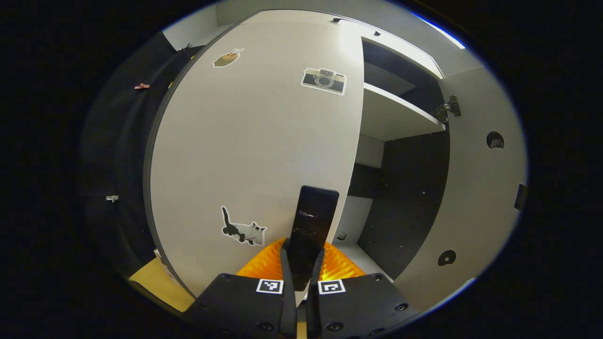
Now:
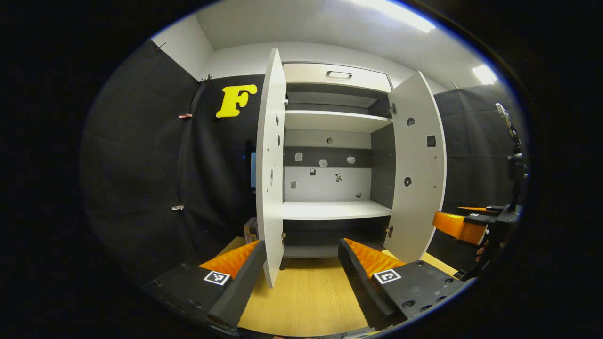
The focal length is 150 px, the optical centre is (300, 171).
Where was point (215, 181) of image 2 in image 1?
hidden
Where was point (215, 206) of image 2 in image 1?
hidden
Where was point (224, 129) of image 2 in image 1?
hidden
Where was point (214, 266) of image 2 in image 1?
on the gripper
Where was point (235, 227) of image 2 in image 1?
hidden
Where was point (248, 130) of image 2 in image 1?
hidden
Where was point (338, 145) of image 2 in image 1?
hidden
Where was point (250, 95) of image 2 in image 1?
hidden
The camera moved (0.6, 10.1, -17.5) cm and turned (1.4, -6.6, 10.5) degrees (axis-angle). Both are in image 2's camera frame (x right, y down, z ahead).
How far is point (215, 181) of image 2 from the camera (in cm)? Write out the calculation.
In image 1: hidden, so can't triangulate
Depth by eye ≈ 71.8 cm
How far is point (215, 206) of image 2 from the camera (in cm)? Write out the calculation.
In image 1: hidden, so can't triangulate
Depth by eye ≈ 72.1 cm
